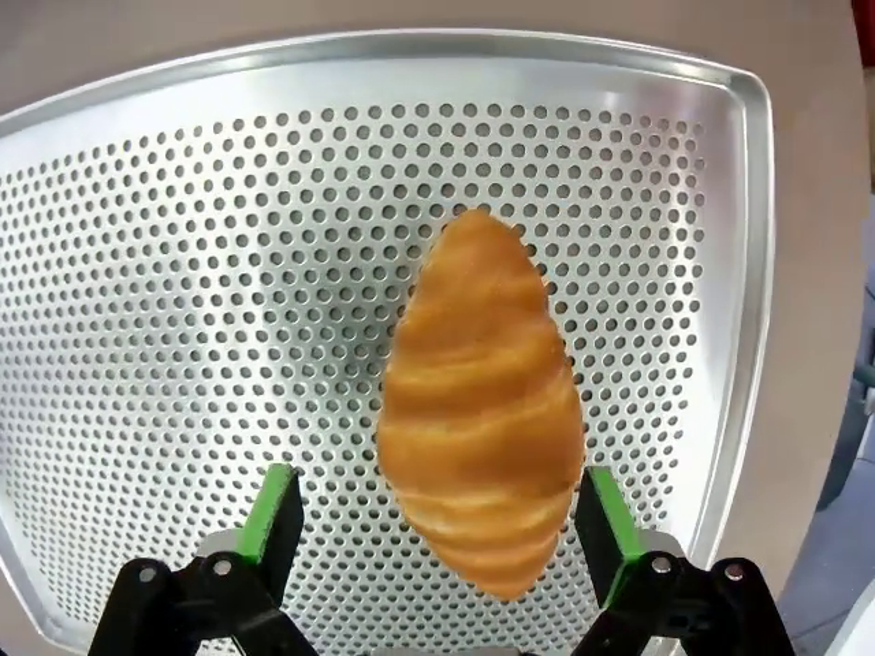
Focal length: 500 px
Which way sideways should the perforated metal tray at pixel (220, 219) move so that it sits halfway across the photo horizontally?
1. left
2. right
2
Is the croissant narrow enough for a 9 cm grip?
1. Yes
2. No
1
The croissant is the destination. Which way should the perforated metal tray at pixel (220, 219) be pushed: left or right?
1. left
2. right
2
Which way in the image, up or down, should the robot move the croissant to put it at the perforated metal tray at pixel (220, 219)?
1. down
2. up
2
